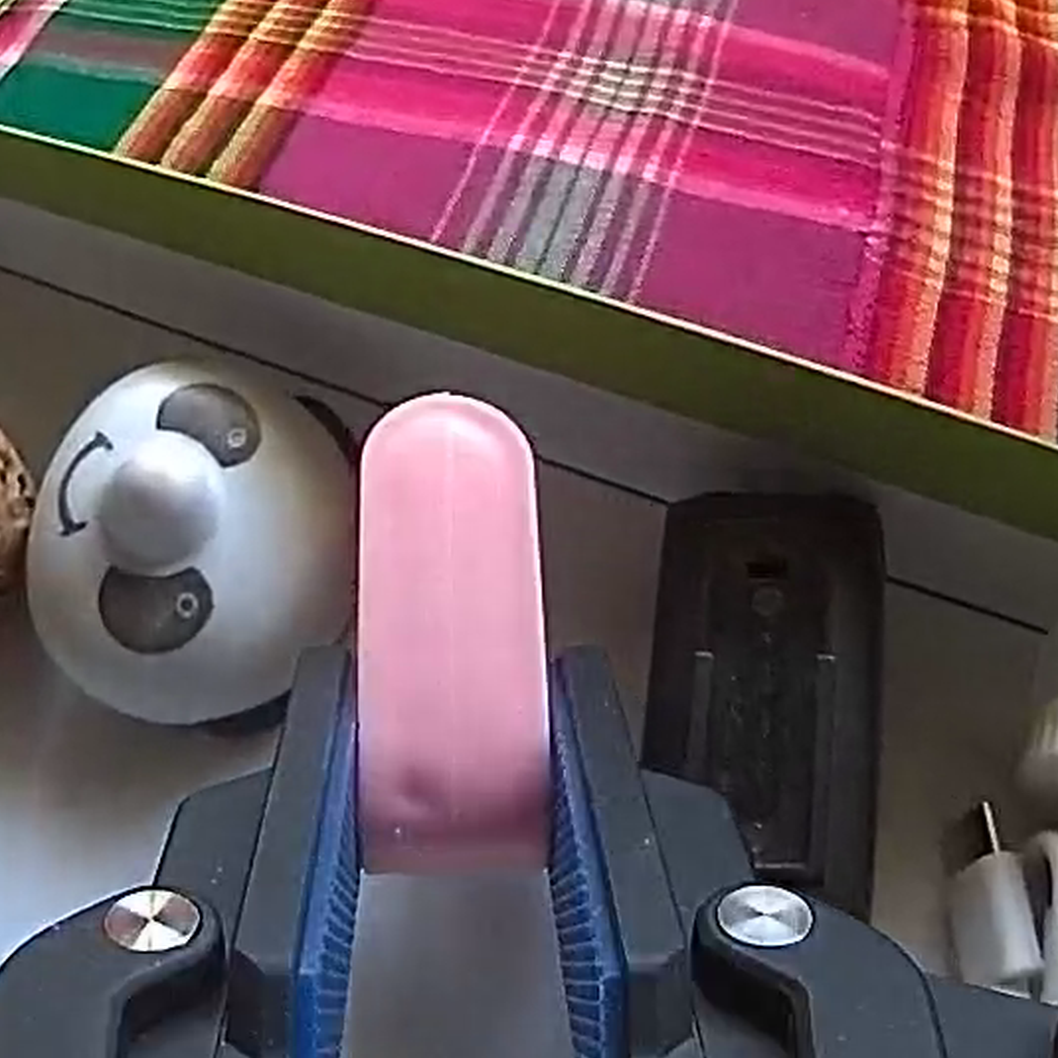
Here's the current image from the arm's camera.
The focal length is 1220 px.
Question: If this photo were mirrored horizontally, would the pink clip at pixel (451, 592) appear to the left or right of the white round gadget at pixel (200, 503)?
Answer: left

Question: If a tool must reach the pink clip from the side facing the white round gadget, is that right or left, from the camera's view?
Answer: left

